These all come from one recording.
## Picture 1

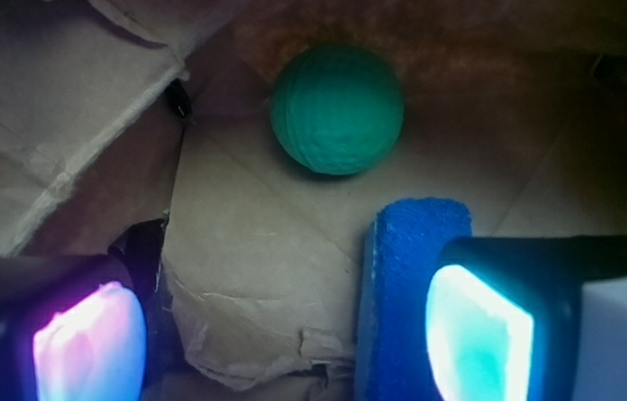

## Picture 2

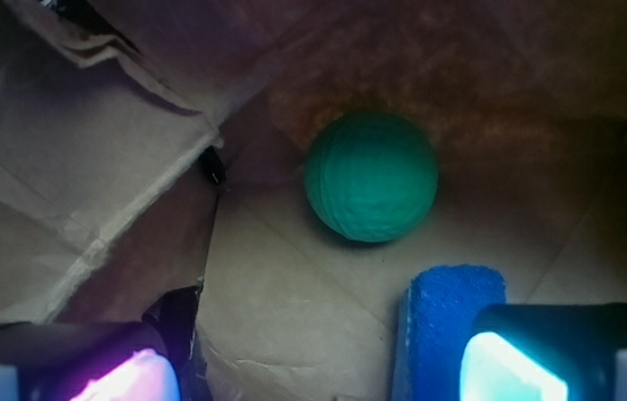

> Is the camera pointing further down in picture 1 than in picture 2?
yes
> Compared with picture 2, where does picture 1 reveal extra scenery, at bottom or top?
bottom
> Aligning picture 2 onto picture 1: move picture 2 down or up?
up
